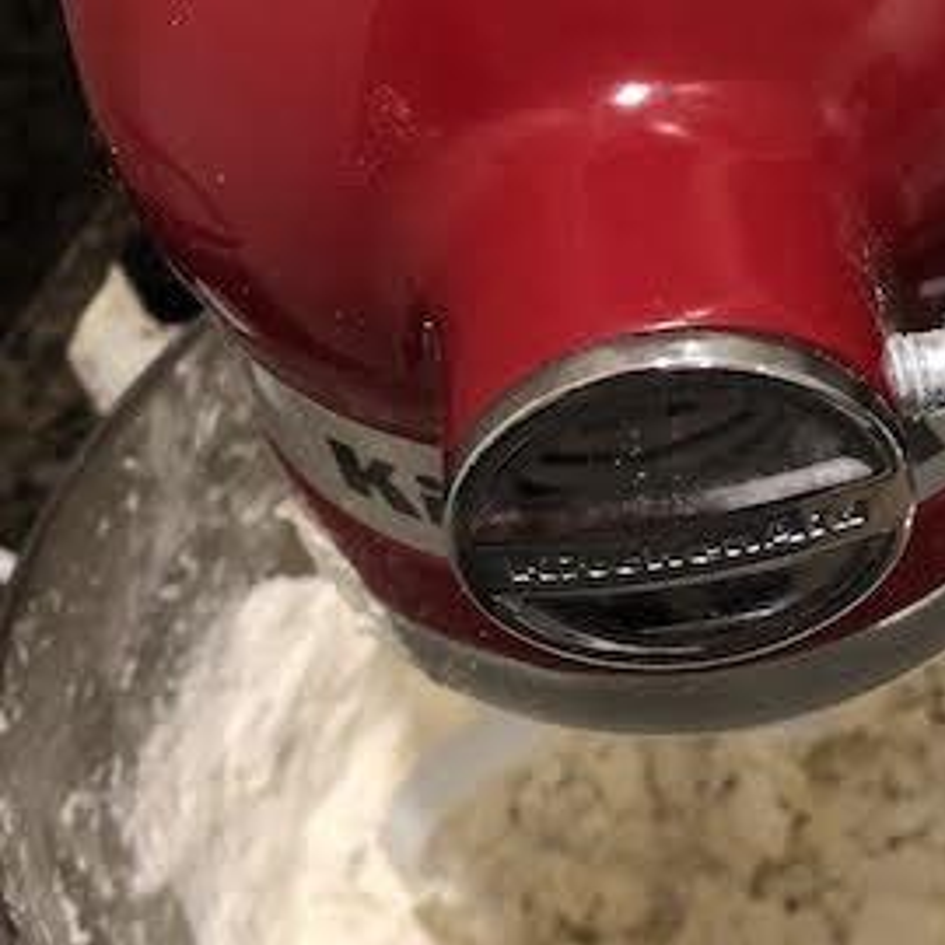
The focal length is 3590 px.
Of pixel (376, 680) and pixel (106, 40), the shallower in depth is pixel (106, 40).
Seen from the camera, the kitchenaid brand badge at (687, 554) lies at a depth of 423 mm.
The distance separating pixel (106, 40) and the kitchenaid brand badge at (687, 554) is roughly 100 mm.
The Euclidean distance from pixel (502, 152) to pixel (376, 680) measures 270 mm.
The z-distance from the camera to pixel (502, 152) is 424 mm.
Pixel (610, 530) has a depth from the camera of 420 mm.
